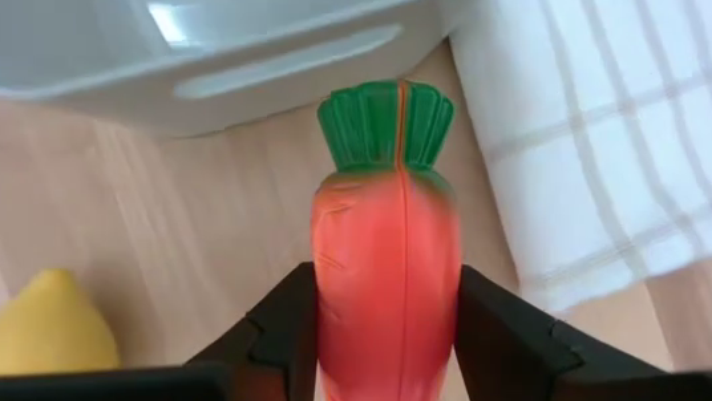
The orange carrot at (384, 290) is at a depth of nine centimetres.
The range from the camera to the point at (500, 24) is fifteen centimetres.
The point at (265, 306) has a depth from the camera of eight centimetres.
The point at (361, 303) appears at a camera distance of nine centimetres.
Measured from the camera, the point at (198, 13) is sixteen centimetres away.
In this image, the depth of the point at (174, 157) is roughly sixteen centimetres.
